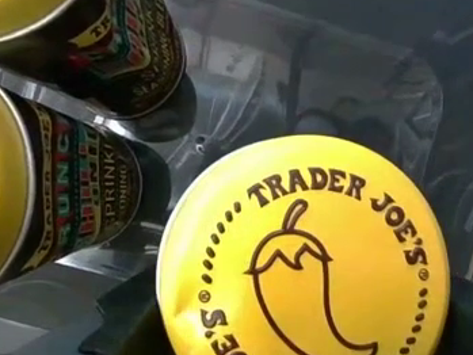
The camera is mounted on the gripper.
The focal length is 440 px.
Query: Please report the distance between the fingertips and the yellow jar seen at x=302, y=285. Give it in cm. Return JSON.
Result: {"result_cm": 4.1}
